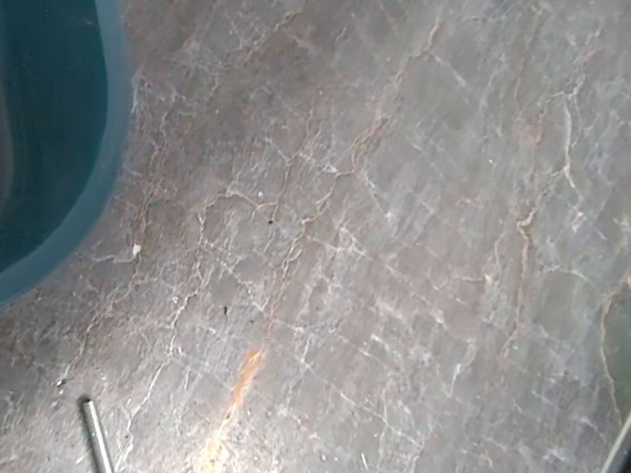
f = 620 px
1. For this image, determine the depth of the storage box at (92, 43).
0.132 m
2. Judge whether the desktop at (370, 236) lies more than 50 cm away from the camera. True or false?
False
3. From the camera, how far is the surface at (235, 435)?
0.204 m
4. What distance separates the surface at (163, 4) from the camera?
0.217 m
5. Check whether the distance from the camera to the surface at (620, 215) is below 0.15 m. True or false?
False
